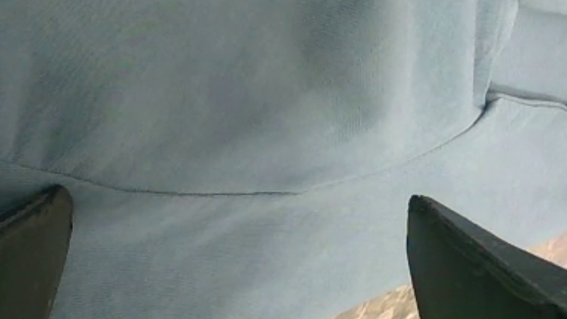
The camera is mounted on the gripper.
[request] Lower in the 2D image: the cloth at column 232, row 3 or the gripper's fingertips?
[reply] The gripper's fingertips
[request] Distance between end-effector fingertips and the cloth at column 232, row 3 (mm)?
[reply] Around 57mm
